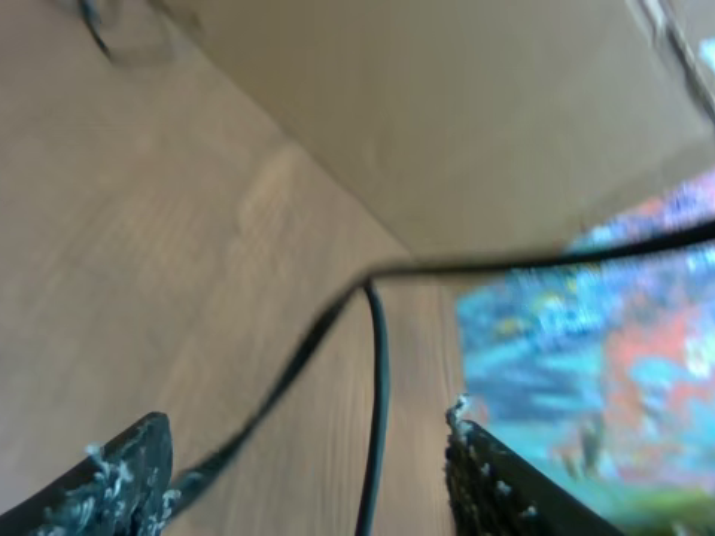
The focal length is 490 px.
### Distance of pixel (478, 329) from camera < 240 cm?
yep

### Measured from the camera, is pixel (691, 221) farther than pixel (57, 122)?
yep

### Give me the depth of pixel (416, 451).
55.3 cm

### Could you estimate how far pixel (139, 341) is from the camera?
34.7 cm

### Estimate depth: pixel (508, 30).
61.6 cm

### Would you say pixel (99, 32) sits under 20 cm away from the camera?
nope

